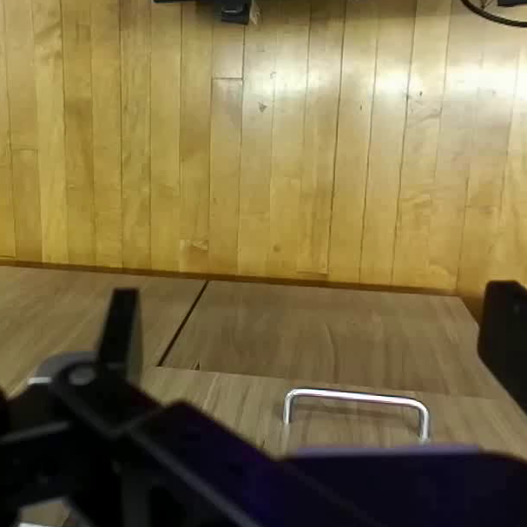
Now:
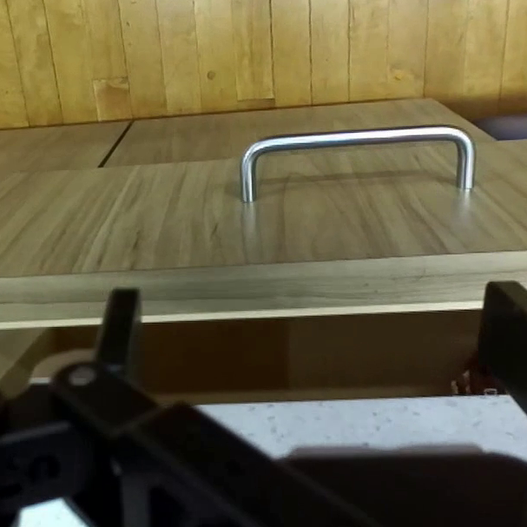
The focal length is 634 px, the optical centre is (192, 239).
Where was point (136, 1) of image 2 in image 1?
[224, 184]
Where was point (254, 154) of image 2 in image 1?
[292, 398]
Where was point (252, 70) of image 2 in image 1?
[311, 249]
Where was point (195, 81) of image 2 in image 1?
[263, 251]
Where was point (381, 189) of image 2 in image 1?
[370, 430]
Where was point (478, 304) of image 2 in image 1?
hidden
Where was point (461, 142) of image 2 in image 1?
[420, 412]
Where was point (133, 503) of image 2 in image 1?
on the gripper
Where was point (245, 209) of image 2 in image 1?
[282, 431]
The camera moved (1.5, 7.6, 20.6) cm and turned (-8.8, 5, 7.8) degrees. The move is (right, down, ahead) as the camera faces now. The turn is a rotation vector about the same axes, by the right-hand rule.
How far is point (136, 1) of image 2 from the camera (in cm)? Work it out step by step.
Same point in image 1: (224, 184)
Lens distortion: small
With the camera's turn undone = (224, 184) rotated by (8.8, -5, -7.8) degrees = (154, 84)
Parallax in y = 84 - 1 = 83 px
Pixels from centre = 84 - 239 = -155 px
Depth = (focal length * move down - pixels from centre * move ahead) / parallax = (634 * 7.6 - (-155) * 20.6) / 83 = (4818.4 - (-3193)) / 83 = 8011.4 / 83 = 96.5 cm
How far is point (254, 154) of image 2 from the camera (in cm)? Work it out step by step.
Same point in image 1: (292, 398)
Lens distortion: small
With the camera's turn undone = (292, 398) rotated by (8.8, -5, -7.8) degrees = (248, 286)
Parallax in y = 286 - 154 = 132 px
Pixels from centre = 286 - 239 = 47 px
Depth = (focal length * move down - pixels from centre * move ahead) / parallax = (634 * 7.6 - 47 * 20.6) / 132 = (4818.4 - 968.2) / 132 = 3850.2 / 132 = 29.2 cm
